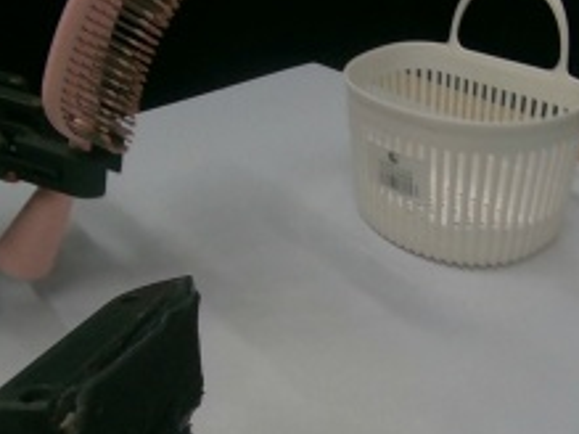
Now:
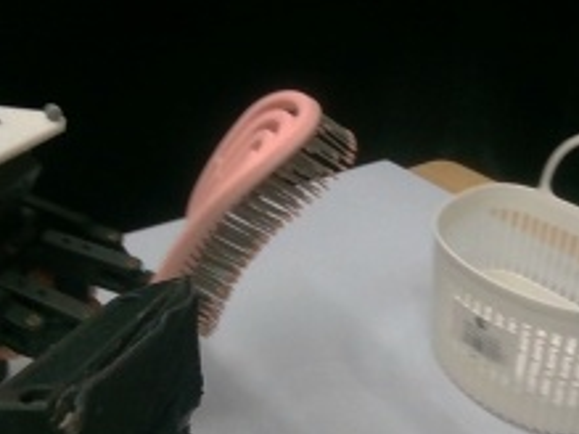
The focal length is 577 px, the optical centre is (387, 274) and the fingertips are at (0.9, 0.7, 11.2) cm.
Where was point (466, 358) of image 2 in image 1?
[384, 201]
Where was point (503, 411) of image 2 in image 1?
[424, 249]
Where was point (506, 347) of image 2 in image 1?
[418, 178]
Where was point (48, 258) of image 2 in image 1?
out of view
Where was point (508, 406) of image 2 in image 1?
[428, 242]
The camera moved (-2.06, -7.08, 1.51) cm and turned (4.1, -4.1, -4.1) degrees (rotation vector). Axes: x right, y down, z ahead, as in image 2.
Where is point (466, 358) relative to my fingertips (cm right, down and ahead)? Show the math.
In image 1: (384, 201)
Lens distortion: small
Without the rotation = (384, 201) rotated by (-4.1, 4.1, 4.1) degrees = (429, 244)
Parallax in y = 244 - 358 = -114 px
Pixels from centre = 244 - 274 = -30 px
Depth = (focal length × move down - pixels from centre × move ahead) / parallax = (577 × (-7.08) - (-30) × 1.51) / (-114) = (-4085.16 - (-45.3)) / (-114) = -4039.86 / (-114) = 35.4 cm
Right of the camera = (x - centre x) × depth / focal length = (466 - 387) × 35.4 / 577 = 4.8 cm
Down from the camera = (y - centre y) × depth / focal length = (358 - 274) × 35.4 / 577 = 5.2 cm
Offset = (right, down, depth) - fingertips = (4.8, 5.2, 35.4) - (0.9, 0.7, 11.2) = (3.9, 4.5, 24.2) cm
Would the fingertips close on that exact spot? no
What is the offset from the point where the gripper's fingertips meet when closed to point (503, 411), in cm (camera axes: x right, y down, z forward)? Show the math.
In image 1: (424, 249)
Lens distortion: small
Without the rotation = (424, 249) rotated by (-4.1, 4.1, 4.1) degrees = (466, 294)
Parallax in y = 294 - 411 = -117 px
Pixels from centre = 294 - 274 = 20 px
Depth = (focal length × move down - pixels from centre × move ahead) / parallax = (577 × (-7.08) - 20 × 1.51) / (-117) = (-4085.16 - 30.2) / (-117) = -4115.36 / (-117) = 35.2 cm
Right of the camera = (x - centre x) × depth / focal length = (503 - 387) × 35.2 / 577 = 7.1 cm
Down from the camera = (y - centre y) × depth / focal length = (411 - 274) × 35.2 / 577 = 8.4 cm
Offset = (right, down, depth) - fingertips = (7.1, 8.4, 35.2) - (0.9, 0.7, 11.2) = (6.2, 7.7, 24.0) cm
Would the fingertips close on that exact spot? no
